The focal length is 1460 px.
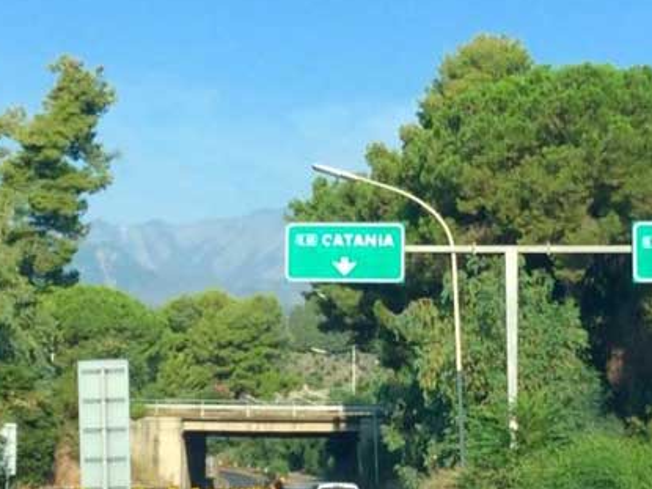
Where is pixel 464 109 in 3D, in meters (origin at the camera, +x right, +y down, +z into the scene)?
(4.81, -4.69, 50.66)

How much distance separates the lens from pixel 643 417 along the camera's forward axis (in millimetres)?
56597

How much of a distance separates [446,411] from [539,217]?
7.02 metres

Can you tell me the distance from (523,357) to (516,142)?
707cm

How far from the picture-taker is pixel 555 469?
74.4 ft

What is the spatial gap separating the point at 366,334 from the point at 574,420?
88.3ft

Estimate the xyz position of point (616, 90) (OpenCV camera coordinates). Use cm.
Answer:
(923, -489, 4611)

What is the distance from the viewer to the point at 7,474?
54.3 meters

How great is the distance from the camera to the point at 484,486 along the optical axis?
101 feet

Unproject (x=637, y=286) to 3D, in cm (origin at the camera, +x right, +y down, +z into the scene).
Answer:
(1085, 148, 5053)

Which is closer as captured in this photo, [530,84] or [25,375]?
[530,84]

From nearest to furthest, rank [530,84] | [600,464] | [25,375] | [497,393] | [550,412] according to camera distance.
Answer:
[600,464]
[550,412]
[497,393]
[530,84]
[25,375]

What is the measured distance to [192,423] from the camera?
77962 mm

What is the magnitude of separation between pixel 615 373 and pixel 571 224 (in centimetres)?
1063

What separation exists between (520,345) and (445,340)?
3606mm

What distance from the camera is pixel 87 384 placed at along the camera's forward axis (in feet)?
94.6

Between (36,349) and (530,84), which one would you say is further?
(36,349)

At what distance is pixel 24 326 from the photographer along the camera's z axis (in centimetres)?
6294

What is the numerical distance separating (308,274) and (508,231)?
16739mm

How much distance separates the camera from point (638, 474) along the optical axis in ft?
67.7

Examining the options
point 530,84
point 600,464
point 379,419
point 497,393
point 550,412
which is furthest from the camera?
point 379,419

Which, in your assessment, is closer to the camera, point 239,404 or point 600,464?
point 600,464

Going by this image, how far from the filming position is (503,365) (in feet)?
142
